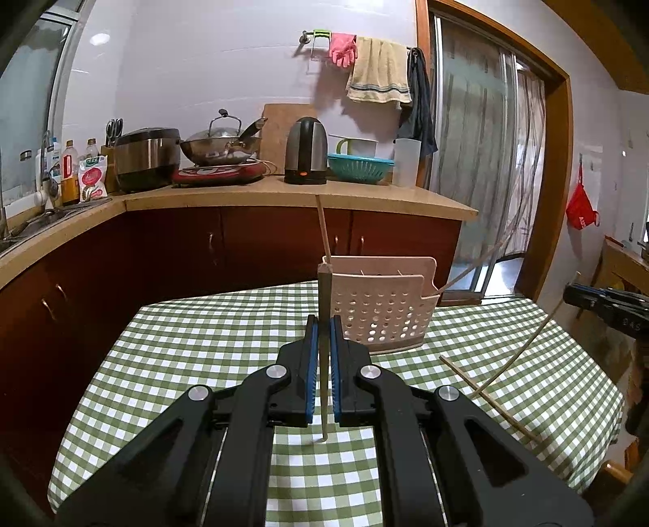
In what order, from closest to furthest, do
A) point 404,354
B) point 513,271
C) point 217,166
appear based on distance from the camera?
point 404,354
point 217,166
point 513,271

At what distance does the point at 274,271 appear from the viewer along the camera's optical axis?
2.421 ft

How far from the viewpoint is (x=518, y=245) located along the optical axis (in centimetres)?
177.3

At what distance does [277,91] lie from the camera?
0.986 meters

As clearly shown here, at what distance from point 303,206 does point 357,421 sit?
62.1cm

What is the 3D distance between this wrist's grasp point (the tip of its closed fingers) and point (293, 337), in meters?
0.304

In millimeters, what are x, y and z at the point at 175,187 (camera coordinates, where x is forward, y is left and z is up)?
(749, 527, 265)

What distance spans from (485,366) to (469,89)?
1783 millimetres

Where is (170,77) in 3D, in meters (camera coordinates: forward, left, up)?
(0.867, 0.824, 0.988)

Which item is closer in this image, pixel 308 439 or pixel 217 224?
pixel 308 439

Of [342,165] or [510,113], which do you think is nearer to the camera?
[342,165]

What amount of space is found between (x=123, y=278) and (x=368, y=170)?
961 mm

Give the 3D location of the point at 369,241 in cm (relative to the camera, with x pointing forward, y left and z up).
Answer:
(71.9, -13.3, 5.9)

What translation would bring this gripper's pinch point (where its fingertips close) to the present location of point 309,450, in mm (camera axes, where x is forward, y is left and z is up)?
(95, 17, -182)

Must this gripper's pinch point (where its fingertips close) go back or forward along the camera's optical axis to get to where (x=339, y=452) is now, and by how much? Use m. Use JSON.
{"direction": "forward", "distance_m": 0.095}

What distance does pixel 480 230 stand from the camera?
160.0 cm

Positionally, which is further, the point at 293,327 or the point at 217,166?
the point at 217,166

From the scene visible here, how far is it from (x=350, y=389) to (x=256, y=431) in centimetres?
3.3

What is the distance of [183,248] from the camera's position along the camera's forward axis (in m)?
0.683

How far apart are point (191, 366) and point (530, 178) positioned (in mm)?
2429

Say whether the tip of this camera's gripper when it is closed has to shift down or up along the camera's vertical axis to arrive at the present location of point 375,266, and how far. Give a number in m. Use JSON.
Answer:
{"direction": "up", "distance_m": 0.026}

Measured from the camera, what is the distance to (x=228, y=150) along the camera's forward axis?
0.756 metres

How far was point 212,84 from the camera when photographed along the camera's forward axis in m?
0.929

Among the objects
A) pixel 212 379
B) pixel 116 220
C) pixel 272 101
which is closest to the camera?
pixel 212 379

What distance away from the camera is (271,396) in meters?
0.069

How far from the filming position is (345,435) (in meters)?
0.248

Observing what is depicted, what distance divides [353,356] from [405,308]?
28.9 cm
